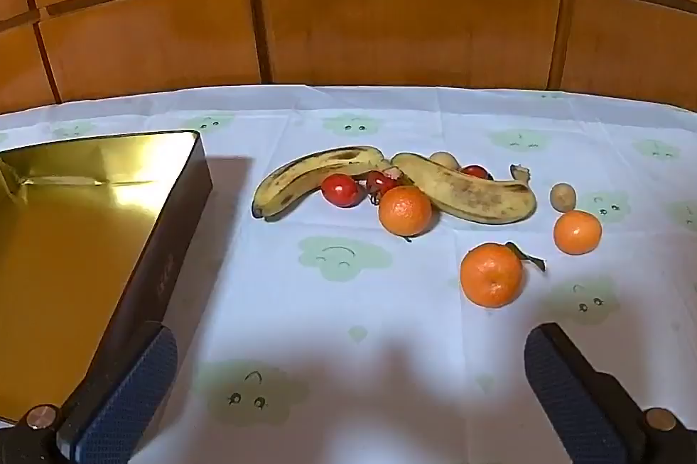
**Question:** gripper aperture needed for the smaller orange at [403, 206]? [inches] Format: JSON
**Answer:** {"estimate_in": 1.6}

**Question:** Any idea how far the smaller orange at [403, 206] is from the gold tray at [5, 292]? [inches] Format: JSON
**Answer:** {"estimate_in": 13.4}

